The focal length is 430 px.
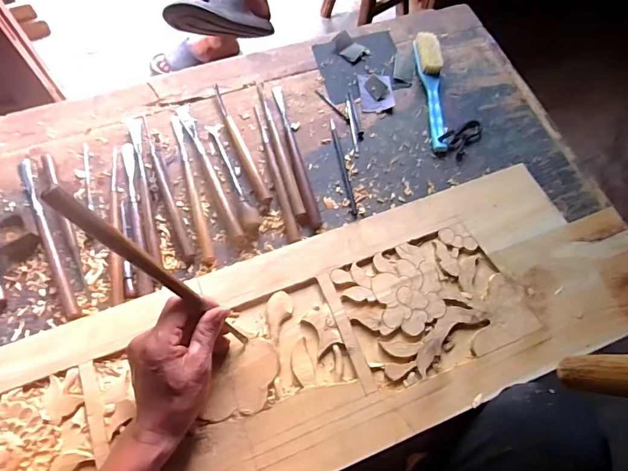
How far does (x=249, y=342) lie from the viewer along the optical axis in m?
0.49

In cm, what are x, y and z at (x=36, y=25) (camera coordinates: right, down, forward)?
(-89.4, -67.6, 137.0)

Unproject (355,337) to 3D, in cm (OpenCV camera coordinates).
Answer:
(5.0, 12.2, 50.8)

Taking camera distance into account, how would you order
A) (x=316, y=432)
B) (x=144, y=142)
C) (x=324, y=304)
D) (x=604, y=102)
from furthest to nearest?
(x=604, y=102), (x=144, y=142), (x=324, y=304), (x=316, y=432)

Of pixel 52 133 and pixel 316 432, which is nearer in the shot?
pixel 316 432

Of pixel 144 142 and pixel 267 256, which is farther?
pixel 144 142

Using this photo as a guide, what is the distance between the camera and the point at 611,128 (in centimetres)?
122.8

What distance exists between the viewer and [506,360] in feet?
1.64

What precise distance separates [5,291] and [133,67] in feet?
3.40

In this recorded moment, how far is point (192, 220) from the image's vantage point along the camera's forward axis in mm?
610

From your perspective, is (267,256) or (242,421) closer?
(242,421)

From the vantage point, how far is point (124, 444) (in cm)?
40.2

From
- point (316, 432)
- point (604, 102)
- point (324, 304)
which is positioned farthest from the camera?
point (604, 102)

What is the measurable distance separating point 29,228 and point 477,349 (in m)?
0.60

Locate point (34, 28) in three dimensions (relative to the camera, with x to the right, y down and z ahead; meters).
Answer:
(-0.898, -0.665, 1.367)

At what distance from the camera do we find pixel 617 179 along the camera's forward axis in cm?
129.2

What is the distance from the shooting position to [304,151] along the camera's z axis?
0.66 meters

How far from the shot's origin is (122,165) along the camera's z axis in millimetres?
635

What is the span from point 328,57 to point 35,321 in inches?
23.34

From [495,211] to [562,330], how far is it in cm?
16.9

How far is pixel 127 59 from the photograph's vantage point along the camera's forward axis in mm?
1393

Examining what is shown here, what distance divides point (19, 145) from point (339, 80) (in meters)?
0.51

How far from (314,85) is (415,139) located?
0.19 m
